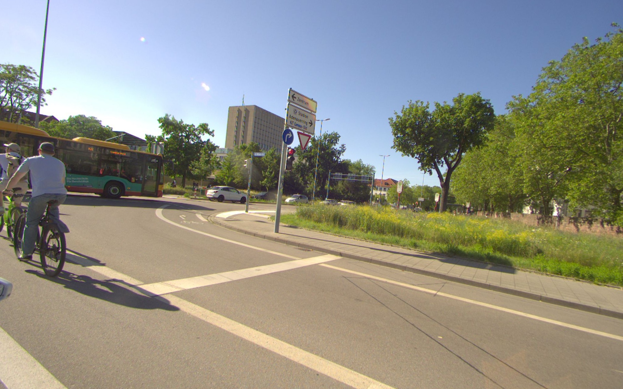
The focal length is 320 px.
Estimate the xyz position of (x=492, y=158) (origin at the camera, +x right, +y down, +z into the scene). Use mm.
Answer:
(24239, -5899, 43270)

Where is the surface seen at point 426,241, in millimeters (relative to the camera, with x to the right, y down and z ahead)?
(4500, 1456, 12647)

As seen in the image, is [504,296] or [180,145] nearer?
[504,296]

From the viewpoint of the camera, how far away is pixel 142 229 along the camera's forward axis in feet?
32.7

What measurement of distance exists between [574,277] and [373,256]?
5703mm

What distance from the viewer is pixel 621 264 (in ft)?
32.7

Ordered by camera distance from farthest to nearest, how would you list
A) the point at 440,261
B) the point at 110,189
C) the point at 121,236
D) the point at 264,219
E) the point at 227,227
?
the point at 110,189 → the point at 264,219 → the point at 227,227 → the point at 440,261 → the point at 121,236

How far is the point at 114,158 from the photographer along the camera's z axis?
18.1 m

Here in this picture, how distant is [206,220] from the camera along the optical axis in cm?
1447

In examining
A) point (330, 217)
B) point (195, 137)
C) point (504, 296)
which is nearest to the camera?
point (504, 296)

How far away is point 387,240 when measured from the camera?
1235 centimetres

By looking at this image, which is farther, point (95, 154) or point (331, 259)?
point (95, 154)

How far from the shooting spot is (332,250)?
390 inches

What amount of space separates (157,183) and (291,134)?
1157 cm

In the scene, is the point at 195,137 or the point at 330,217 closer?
the point at 330,217

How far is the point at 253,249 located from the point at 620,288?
32.7 feet

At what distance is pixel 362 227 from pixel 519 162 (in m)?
26.0

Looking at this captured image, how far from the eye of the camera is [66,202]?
4.78 metres

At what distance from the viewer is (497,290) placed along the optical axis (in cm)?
754

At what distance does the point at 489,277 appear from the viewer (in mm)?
8302

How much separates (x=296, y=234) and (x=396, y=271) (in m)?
4.90

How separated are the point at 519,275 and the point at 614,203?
3229cm

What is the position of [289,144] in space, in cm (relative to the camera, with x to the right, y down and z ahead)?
(-89, -214, 1216)
